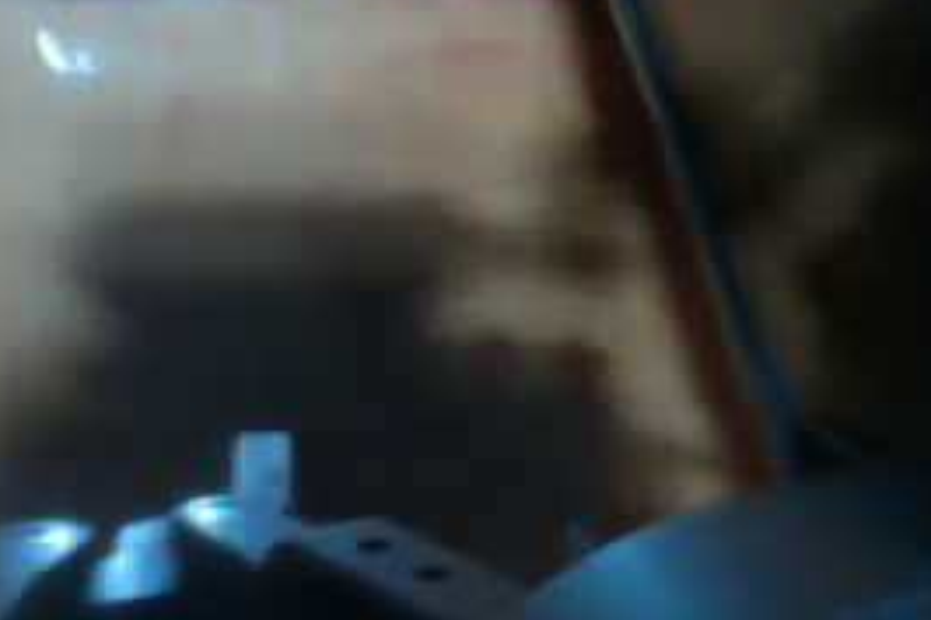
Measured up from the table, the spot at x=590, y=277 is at 0.0 cm.
